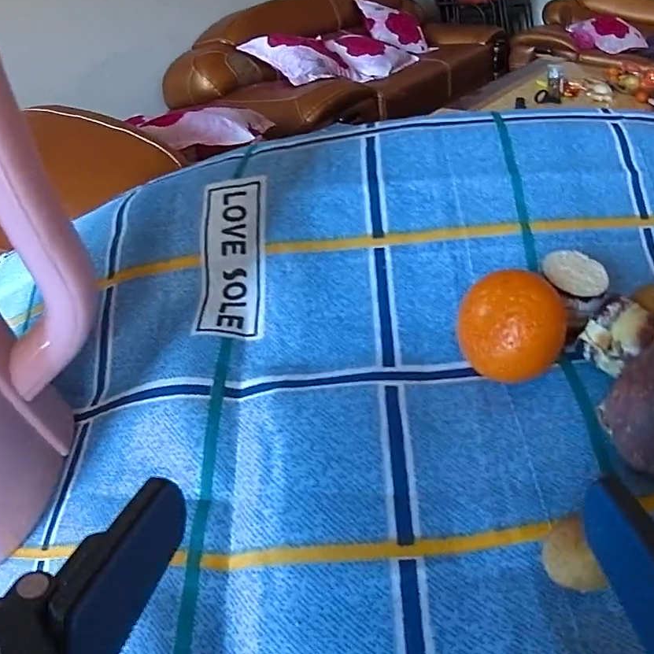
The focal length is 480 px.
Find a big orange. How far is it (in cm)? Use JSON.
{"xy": [511, 319], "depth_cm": 17.9}
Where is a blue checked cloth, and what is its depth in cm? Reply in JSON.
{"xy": [358, 643], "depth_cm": 12.7}
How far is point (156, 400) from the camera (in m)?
0.20
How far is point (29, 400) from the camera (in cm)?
17.4
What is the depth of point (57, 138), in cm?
74.8
